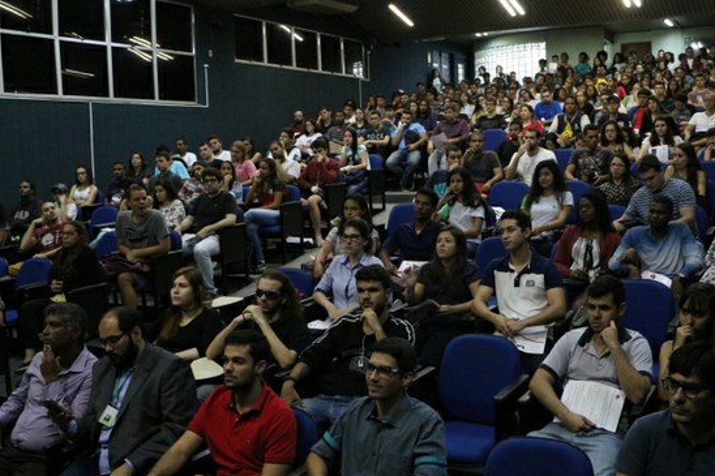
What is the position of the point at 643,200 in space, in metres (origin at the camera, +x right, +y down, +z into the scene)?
(2.01, -0.27, 5.35)

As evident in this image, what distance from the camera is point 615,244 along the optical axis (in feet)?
15.5

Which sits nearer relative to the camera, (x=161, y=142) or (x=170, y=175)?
(x=170, y=175)

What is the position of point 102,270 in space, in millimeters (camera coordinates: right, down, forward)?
(-1855, 238, 5783)

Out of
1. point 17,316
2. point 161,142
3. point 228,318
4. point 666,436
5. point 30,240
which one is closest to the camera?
point 666,436

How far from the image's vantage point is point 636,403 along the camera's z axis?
299 centimetres

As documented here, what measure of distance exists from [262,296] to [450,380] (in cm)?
107

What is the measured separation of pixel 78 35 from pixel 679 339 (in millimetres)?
9494

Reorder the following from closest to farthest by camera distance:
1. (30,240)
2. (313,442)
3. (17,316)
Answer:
(313,442), (17,316), (30,240)

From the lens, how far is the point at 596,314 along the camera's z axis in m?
3.11

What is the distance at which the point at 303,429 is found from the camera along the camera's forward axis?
304 centimetres

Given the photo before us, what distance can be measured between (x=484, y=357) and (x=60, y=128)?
8.32 meters

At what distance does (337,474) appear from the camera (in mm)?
2905

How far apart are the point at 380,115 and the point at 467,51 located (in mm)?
10667

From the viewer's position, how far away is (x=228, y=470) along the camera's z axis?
297 centimetres

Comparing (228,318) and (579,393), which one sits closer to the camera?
(579,393)

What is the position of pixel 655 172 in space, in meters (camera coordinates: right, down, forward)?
(2.03, -0.44, 5.19)

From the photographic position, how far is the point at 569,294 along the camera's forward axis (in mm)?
4631

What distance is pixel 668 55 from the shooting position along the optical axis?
47.8ft

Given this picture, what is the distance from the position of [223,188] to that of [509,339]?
4524mm

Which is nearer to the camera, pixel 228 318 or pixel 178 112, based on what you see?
pixel 228 318

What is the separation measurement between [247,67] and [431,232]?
8.98 meters

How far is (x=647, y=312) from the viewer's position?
3839 millimetres
